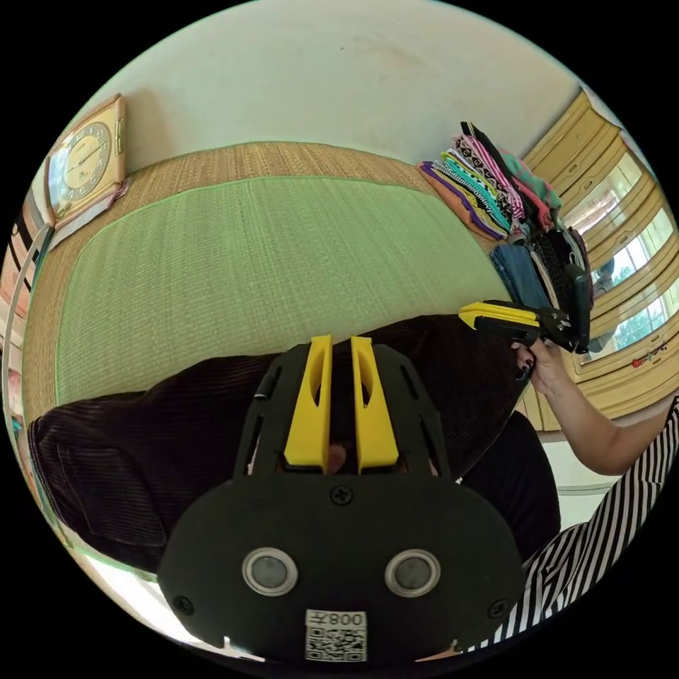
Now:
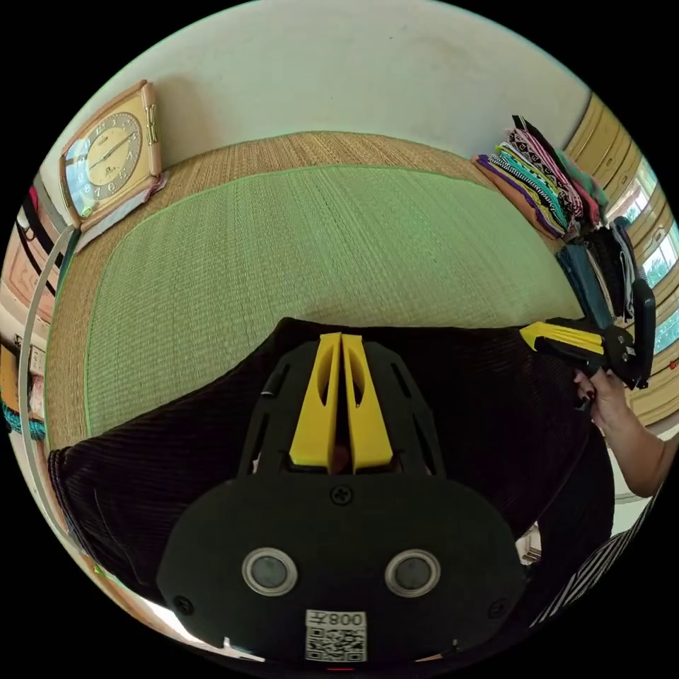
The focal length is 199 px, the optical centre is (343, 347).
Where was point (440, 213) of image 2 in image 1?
[355, 217]
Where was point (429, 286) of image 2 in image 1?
[318, 281]
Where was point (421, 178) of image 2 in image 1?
[350, 185]
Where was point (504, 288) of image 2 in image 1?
[405, 282]
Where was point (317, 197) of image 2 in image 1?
[244, 208]
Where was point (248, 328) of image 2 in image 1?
[174, 314]
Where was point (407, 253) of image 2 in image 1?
[305, 254]
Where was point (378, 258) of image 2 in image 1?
[277, 259]
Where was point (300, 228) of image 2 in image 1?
[222, 237]
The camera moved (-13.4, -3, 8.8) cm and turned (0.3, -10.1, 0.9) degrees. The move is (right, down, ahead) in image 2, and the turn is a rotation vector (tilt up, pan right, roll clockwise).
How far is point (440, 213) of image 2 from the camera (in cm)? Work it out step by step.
Same point in image 1: (355, 217)
Lens distortion: too large to triangulate
Depth ≈ 40.9 cm
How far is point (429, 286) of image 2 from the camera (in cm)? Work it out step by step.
Same point in image 1: (318, 281)
Lens distortion: too large to triangulate
Depth ≈ 32.3 cm
